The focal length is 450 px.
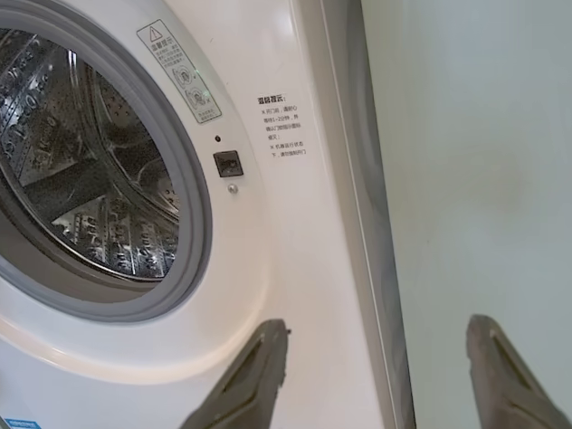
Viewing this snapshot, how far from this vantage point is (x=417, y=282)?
38.9 centimetres

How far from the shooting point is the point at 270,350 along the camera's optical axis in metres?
0.091

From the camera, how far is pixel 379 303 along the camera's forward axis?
421 millimetres

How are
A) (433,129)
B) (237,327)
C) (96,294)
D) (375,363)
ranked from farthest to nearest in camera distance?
1. (96,294)
2. (237,327)
3. (375,363)
4. (433,129)

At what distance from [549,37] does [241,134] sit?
24.6cm

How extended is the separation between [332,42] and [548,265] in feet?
0.827

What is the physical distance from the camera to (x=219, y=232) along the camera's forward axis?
0.451 meters

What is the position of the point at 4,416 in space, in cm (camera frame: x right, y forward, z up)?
(-42.0, 71.4, -30.6)

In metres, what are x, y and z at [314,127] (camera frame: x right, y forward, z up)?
(0.023, 0.353, 0.066)

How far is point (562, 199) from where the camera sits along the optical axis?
12.57 inches

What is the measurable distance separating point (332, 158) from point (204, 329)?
27.0cm

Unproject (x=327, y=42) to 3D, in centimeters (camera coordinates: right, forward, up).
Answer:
(3.1, 33.4, 12.4)

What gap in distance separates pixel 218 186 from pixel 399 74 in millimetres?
193

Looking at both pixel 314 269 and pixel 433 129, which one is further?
pixel 314 269

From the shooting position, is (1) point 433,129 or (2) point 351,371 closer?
(1) point 433,129

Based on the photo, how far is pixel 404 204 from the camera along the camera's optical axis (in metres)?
0.362

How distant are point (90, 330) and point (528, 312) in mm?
507

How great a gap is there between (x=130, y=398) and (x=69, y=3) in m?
0.449

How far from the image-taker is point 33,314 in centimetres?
59.7

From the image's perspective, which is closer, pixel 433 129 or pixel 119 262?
pixel 433 129

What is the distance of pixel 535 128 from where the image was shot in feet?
1.004

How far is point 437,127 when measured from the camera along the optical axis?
0.329m

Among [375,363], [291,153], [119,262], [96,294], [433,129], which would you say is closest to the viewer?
[433,129]
